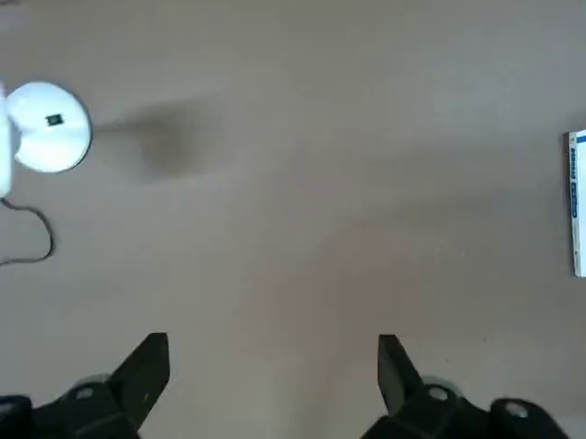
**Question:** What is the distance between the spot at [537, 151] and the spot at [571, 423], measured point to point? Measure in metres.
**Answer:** 0.510 m.

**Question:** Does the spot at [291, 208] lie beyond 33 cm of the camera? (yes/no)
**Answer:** Yes.

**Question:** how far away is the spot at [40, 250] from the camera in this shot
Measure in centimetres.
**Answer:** 61.5 cm.

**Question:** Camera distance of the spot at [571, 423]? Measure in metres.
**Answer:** 0.653 m.

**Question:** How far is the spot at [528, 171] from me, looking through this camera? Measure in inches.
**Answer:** 22.2 in.

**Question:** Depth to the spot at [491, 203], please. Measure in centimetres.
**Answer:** 57.6 cm.

